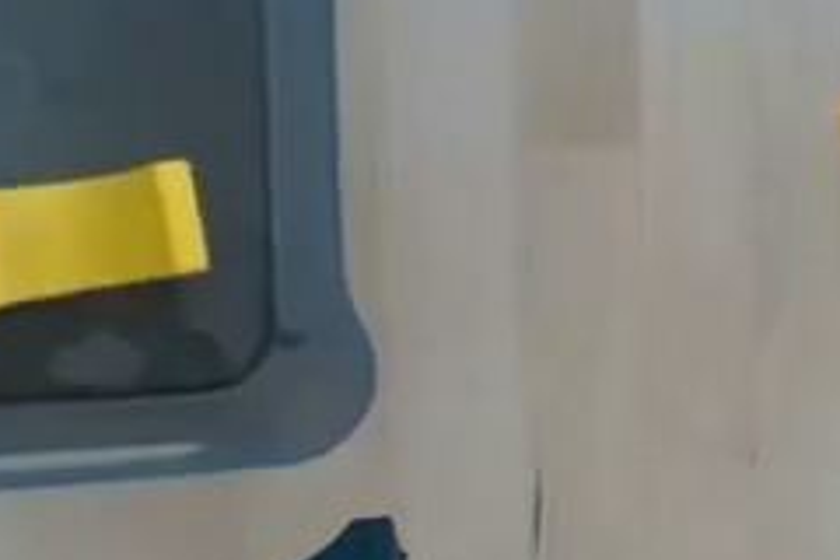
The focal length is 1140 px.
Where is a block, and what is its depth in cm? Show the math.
Location: (75, 236)
Endpoints: (67, 182), (87, 292)
Size in pixels = √((87 - 67)² + (292 - 182)²) = 112 px
Physical size ≈ 3.2 cm
Distance from the camera = focal length · physical size / size in pixels = 1140 · 3.2 / 112 = 32.6 cm
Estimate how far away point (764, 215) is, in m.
0.423
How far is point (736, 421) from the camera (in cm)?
42.0
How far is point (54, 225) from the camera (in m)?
0.309
